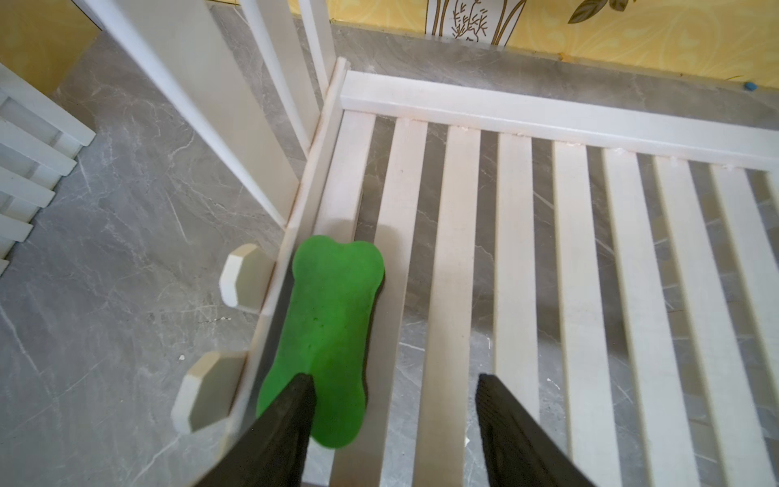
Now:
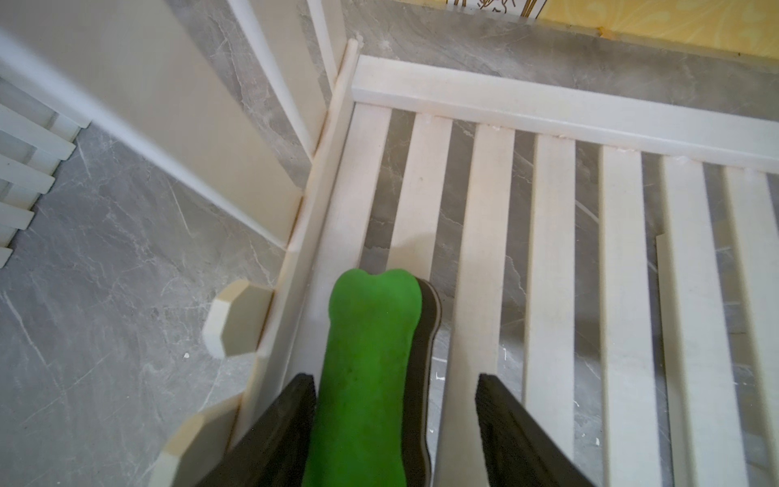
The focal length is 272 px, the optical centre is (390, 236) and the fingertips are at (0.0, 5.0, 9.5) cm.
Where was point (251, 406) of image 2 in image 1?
[255, 362]
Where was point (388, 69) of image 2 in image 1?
[371, 81]
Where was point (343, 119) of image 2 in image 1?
[333, 124]
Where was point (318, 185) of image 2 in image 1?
[312, 175]
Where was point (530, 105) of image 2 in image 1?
[492, 108]
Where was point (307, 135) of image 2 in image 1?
[303, 131]
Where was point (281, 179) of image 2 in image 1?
[279, 160]
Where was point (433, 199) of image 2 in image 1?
[410, 187]
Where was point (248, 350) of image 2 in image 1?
[255, 307]
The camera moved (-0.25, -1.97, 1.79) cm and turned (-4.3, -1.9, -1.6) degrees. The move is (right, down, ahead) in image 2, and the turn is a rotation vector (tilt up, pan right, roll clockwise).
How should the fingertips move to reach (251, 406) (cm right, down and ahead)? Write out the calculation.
Match in image 1: (255, 362)
Lens distortion: small
Without the rotation = (255, 362) rotated by (4.3, 1.9, 1.6) degrees = (267, 333)
Shift in y = 333 - 406 = -73 px
Pixels from centre = 333 - 236 = 97 px
Depth = (focal length * move down - pixels from centre * move ahead) / shift = (272 * (-1.97) - 97 * 1.79) / (-73) = (-535.84 - 173.63) / (-73) = -709.47 / (-73) = 9.7 cm
Right of the camera: about -5.0 cm
Down from the camera: about 5.7 cm
From the fingertips = (right, down, depth) - fingertips = (-5.0, 5.7, 9.7) - (0.0, 5.0, 9.5) = (-5.0, 0.7, 0.2) cm
Would the fingertips close on that exact spot? no
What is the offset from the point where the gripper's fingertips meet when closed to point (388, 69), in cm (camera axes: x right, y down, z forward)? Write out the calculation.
Match in image 1: (371, 81)
Lens distortion: small, but non-square pixels can throw off triangulation
Estimated depth: about 14.1 cm
Right of the camera: about -0.1 cm
Down from the camera: about -8.1 cm
From the fingertips = (right, down, depth) - fingertips = (-0.1, -8.1, 14.1) - (0.0, 5.0, 9.5) = (-0.1, -13.1, 4.6) cm
Would the fingertips close on that exact spot? no
